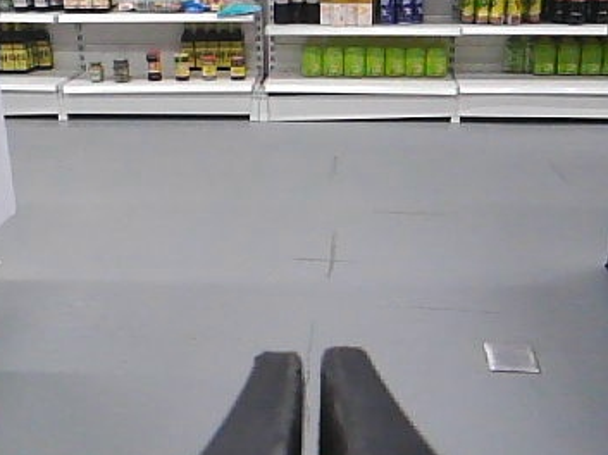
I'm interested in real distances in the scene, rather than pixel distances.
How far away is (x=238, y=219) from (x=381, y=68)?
151.4cm

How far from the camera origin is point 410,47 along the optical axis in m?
3.950

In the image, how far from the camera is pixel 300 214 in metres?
2.823

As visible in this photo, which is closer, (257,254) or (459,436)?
(459,436)

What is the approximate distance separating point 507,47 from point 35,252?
2446 mm

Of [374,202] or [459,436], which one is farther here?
[374,202]

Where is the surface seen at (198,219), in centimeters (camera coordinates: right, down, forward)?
(-34.5, -2.6, 277.8)

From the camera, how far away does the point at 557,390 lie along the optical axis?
185.2 centimetres

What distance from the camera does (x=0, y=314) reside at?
2.186 metres

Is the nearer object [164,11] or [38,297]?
[38,297]

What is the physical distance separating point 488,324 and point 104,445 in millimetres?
968

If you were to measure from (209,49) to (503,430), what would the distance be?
2716 mm

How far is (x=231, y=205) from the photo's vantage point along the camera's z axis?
289.3cm

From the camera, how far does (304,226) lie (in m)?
2.728

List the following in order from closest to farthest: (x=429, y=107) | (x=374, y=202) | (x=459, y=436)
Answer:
(x=459, y=436) → (x=374, y=202) → (x=429, y=107)

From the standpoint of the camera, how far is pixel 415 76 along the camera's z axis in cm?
398.7

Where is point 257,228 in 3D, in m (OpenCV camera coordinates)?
(-0.150, 0.003, 2.714)

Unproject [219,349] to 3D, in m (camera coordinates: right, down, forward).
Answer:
(-0.200, 0.286, 2.016)

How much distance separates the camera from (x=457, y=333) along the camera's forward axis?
2081 mm

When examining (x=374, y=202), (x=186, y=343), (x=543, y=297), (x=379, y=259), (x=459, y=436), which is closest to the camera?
(x=459, y=436)

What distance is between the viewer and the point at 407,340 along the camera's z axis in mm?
2047

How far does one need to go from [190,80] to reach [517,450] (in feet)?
9.028

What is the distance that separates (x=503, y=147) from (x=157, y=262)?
5.494 ft
